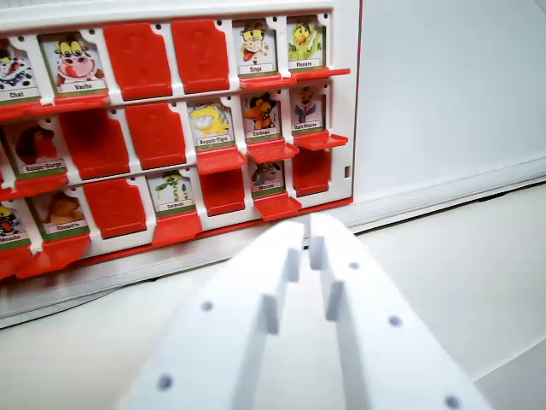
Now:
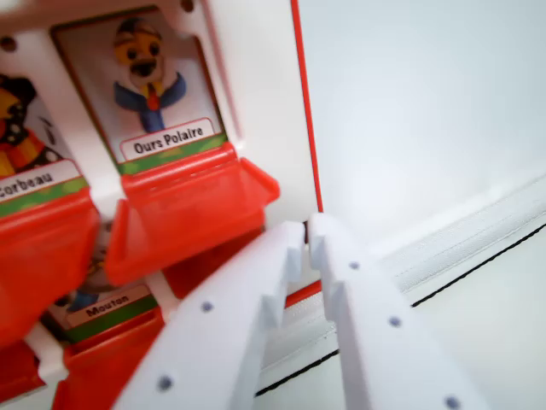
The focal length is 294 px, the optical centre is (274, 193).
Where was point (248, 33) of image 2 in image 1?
[341, 95]
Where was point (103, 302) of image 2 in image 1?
[265, 184]
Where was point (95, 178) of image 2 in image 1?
[285, 134]
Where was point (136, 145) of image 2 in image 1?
[295, 126]
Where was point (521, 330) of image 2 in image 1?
[444, 249]
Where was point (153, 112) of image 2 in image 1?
[303, 116]
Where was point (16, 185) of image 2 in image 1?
[259, 133]
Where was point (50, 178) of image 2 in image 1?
[269, 132]
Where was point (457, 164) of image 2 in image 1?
[419, 162]
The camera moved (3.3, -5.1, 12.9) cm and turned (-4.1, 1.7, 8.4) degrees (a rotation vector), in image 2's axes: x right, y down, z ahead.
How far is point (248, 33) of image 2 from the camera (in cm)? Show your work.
Match in image 1: (341, 95)
Lens distortion: small
With the camera's turn undone = (341, 95) rotated by (4.1, -1.7, -8.4) degrees = (317, 63)
Parallax in x = 317 - 248 = 69 px
Pixels from centre = 317 - 274 = 43 px
Depth = (focal length * move right - pixels from centre * move ahead) / parallax = (294 * 3.3 - 43 * 12.9) / 69 = (970.2 - 554.7) / 69 = 415.5 / 69 = 6.0 cm
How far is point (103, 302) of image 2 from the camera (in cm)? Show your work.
Match in image 1: (265, 184)
Lens distortion: small
With the camera's turn undone = (265, 184) rotated by (4.1, -1.7, -8.4) degrees = (253, 165)
Parallax in x = 253 - 103 = 150 px
Pixels from centre = 253 - 274 = -21 px
Depth = (focal length * move right - pixels from centre * move ahead) / parallax = (294 * 3.3 - (-21) * 12.9) / 150 = (970.2 - (-270.9)) / 150 = 1241.1 / 150 = 8.3 cm
